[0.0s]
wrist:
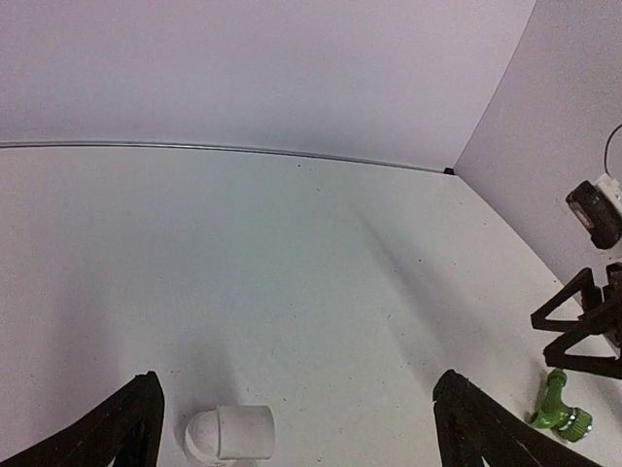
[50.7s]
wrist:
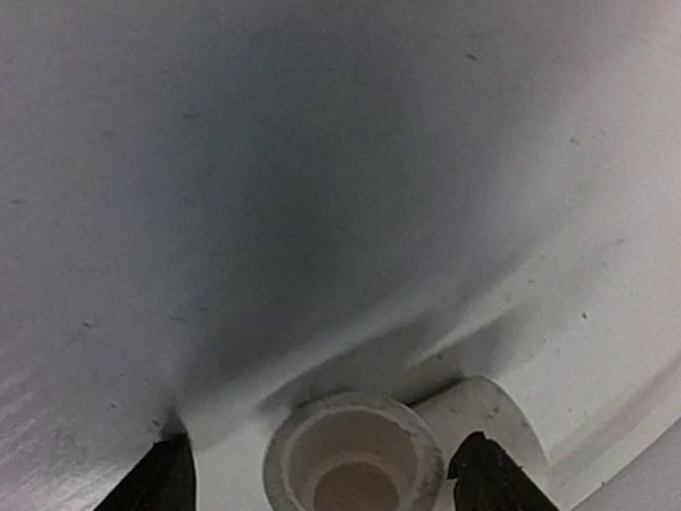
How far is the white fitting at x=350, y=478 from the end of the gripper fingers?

4 mm

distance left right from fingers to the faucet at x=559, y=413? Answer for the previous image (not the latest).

right 285 mm

